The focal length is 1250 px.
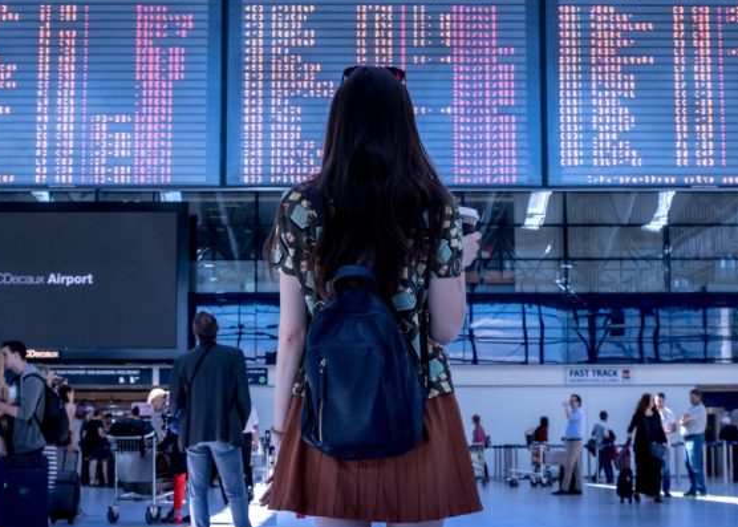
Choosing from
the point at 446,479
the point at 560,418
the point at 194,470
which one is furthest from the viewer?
the point at 560,418

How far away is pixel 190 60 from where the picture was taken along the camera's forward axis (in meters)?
13.2

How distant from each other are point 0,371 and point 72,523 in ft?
9.99

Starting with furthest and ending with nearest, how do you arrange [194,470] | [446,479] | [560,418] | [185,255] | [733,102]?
[560,418] → [185,255] → [733,102] → [194,470] → [446,479]

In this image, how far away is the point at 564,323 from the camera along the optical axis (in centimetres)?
2993

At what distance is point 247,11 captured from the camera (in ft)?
43.5

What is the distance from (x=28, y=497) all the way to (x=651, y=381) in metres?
21.1

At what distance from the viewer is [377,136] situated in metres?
2.52

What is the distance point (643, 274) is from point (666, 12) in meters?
18.2

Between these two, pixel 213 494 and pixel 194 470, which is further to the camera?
pixel 213 494

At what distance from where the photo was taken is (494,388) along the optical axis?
93.0ft

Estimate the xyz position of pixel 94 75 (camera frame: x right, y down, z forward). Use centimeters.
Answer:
(-291, -200, 1326)

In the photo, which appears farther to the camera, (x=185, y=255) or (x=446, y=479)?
(x=185, y=255)

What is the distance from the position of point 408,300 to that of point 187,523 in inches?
380

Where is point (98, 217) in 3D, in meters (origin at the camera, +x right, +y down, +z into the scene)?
(-3.38, -0.58, 15.67)

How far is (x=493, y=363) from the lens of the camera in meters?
29.3

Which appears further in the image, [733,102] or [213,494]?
[213,494]

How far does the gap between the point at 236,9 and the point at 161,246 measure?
3.59m

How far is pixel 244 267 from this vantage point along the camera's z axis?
2986 centimetres

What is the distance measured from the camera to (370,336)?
2235mm

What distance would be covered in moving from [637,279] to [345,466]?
95.8 feet

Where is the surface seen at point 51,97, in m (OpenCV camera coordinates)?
(-3.35, -1.75, 13.18)

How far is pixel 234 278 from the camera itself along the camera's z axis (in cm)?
2988
